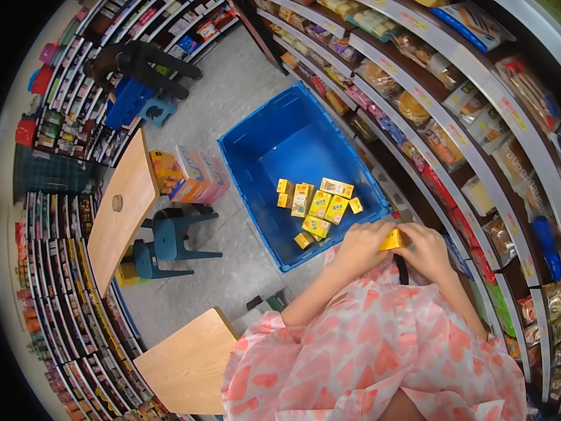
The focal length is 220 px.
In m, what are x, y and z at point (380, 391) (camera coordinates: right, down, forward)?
(0.083, 0.169, 0.129)

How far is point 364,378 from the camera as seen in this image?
15.1 centimetres

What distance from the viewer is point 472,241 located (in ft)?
1.981

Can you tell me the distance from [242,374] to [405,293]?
24.6 cm

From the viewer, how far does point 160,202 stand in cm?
231.6

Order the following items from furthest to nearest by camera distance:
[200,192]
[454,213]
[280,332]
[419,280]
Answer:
1. [200,192]
2. [454,213]
3. [419,280]
4. [280,332]

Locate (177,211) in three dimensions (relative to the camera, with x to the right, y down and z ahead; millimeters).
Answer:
(-990, 5, 1881)

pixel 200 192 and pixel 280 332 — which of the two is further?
pixel 200 192

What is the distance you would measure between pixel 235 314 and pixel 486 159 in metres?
1.940

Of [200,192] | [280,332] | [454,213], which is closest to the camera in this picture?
[280,332]

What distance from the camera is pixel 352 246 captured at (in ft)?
1.162

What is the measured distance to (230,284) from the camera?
178.8 cm

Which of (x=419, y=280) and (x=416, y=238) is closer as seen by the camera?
(x=416, y=238)

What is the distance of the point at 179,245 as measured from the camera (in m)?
1.421

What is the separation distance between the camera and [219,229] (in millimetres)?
1820

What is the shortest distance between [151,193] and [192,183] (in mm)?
378

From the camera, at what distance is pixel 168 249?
1437 millimetres

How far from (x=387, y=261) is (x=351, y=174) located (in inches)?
17.67

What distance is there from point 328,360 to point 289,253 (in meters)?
0.618

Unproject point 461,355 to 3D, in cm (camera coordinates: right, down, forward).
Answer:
(19.5, 16.6, 13.3)

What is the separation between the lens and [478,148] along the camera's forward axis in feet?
1.011

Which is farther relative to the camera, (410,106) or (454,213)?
(454,213)

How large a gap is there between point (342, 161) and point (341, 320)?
2.346ft
